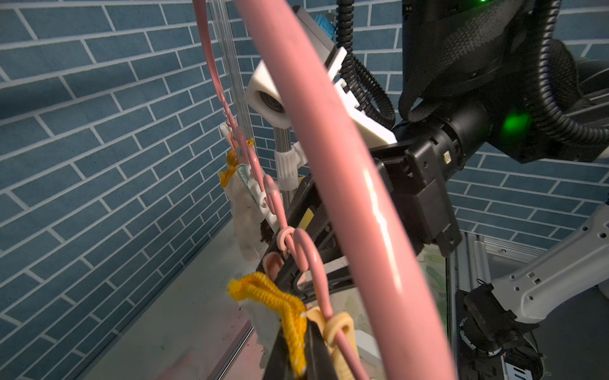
How far is the surface at column 147, row 356 from me, looking through this camera? Round it.
=> About 0.49m.
How far is the surface at column 81, row 207 from me, looking through this camera? Round it.
=> About 0.43m.
How far is the surface at column 531, row 285 from me, looking through this camera? Round it.
=> About 0.34m.
How far is the surface at column 455, row 308 from me, looking through this camera? Round it.
=> About 0.50m.
